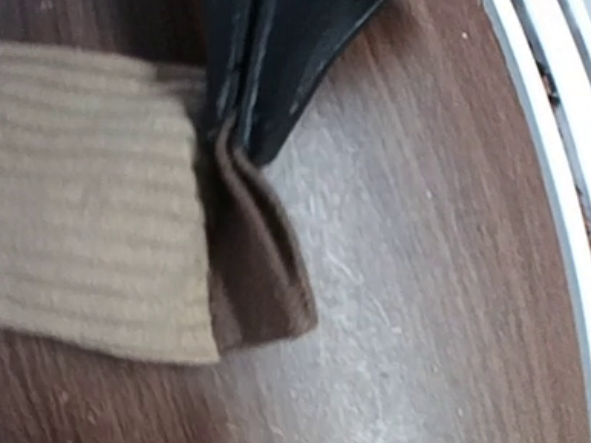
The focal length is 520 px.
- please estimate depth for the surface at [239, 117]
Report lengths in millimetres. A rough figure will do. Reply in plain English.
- Roughly 119 millimetres from the viewpoint.
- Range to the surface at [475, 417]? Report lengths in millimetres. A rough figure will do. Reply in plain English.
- Roughly 153 millimetres.
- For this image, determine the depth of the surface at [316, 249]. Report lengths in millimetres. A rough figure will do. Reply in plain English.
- Roughly 143 millimetres from the viewpoint.
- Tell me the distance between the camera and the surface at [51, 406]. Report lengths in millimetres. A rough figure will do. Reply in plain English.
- Roughly 117 millimetres.
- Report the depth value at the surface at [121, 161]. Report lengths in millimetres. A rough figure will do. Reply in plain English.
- Its depth is about 125 millimetres.
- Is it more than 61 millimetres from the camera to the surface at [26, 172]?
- yes
